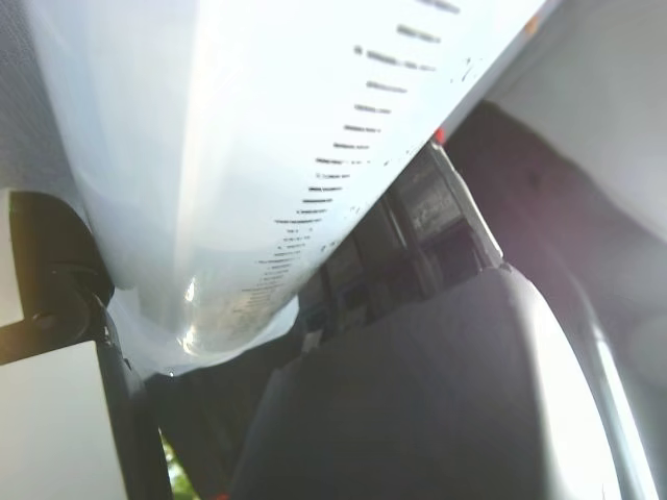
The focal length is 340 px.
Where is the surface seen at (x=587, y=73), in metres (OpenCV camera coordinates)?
(0.260, -0.207, 0.370)

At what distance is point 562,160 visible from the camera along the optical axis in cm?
41.7

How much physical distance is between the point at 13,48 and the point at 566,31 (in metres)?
0.462

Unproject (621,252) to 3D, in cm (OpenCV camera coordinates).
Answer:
(33.4, -0.8, 41.6)

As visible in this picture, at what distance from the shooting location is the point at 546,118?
0.406m

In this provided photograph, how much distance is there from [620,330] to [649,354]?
4.2 centimetres

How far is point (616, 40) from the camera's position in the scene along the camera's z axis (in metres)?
0.342

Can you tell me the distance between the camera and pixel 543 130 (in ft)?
1.355

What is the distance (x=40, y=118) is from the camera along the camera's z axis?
107 millimetres

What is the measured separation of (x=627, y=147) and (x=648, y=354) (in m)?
0.255

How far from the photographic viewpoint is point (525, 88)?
401mm

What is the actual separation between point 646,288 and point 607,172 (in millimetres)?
151

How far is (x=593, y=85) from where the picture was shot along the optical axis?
1.220 ft

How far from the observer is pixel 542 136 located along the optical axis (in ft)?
1.366

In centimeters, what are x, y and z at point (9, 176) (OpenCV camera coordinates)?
(-12.1, -2.9, 11.6)

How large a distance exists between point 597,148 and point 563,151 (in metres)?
0.036

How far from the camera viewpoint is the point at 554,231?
1.451ft
